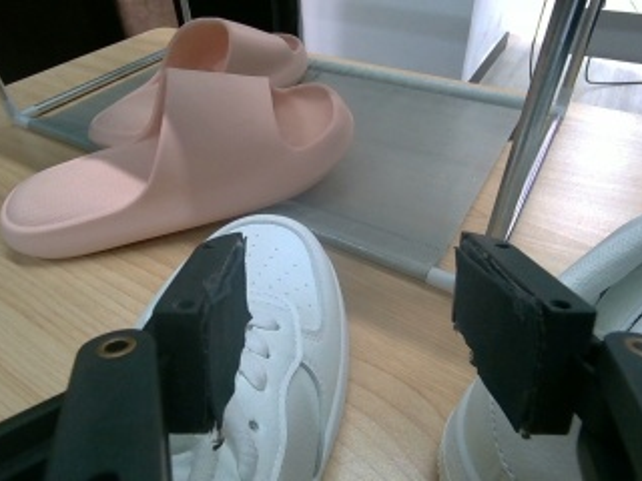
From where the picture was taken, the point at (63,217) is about 29 cm away.
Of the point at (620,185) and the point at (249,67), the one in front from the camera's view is the point at (620,185).
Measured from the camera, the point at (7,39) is 113 cm away.
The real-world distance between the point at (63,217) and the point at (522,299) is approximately 30 cm.
